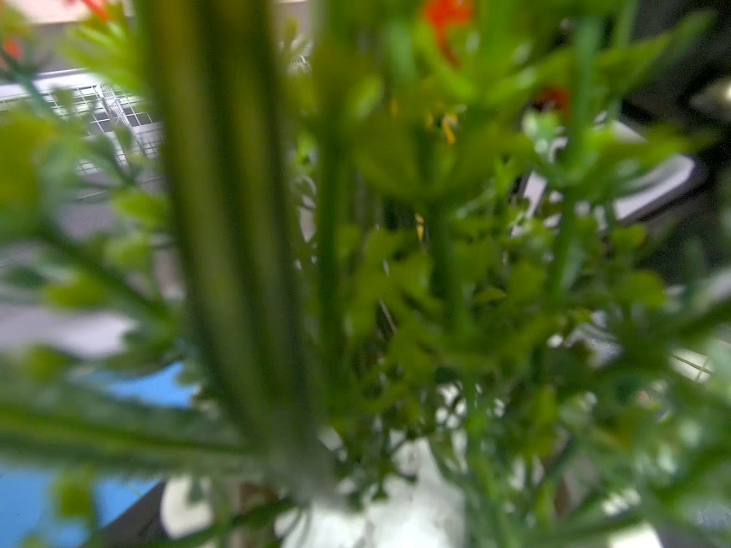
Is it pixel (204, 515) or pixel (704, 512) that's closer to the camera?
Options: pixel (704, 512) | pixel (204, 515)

pixel (704, 512)

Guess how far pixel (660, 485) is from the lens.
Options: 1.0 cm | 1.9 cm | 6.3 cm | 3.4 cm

6.3 cm

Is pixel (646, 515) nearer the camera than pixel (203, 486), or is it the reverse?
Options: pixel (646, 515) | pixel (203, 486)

pixel (646, 515)

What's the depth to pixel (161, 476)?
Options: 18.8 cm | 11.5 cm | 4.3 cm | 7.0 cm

7.0 cm

